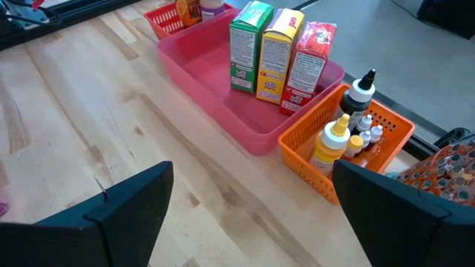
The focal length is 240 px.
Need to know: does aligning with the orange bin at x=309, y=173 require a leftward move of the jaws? no
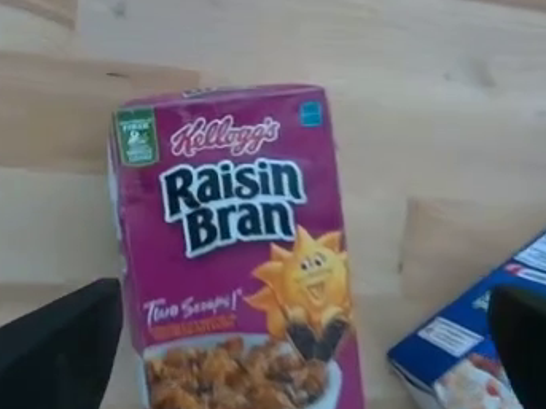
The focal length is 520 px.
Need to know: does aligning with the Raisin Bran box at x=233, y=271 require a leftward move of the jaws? yes
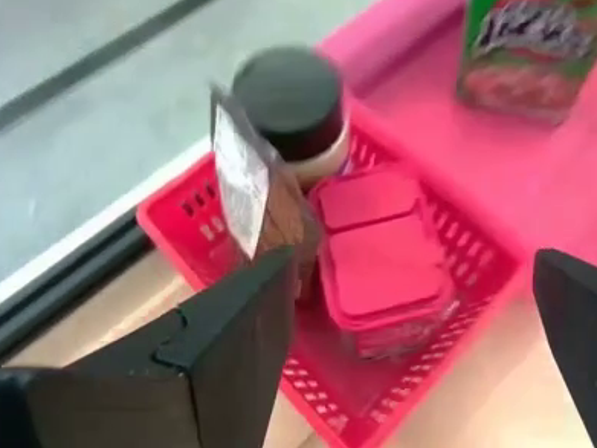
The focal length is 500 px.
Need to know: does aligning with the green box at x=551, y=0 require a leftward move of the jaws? no
